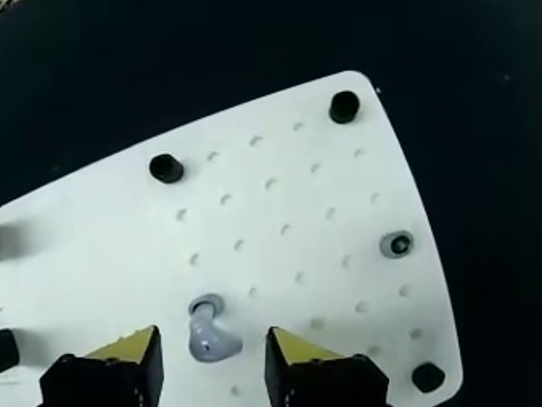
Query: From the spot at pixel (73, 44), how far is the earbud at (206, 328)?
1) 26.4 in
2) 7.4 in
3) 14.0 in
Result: 2
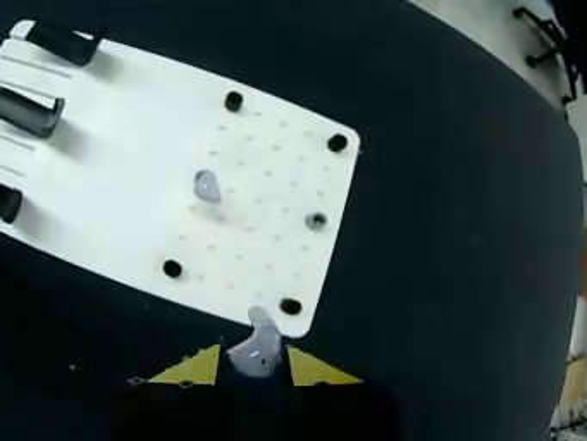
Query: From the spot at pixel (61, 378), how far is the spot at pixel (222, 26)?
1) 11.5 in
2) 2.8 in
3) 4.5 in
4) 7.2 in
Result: 1
